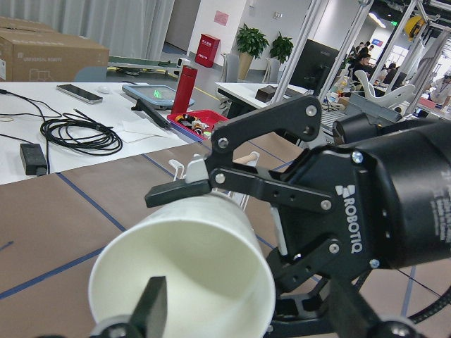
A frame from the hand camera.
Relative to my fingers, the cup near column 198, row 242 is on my left.
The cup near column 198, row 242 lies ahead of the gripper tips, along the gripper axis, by 6.7 centimetres.
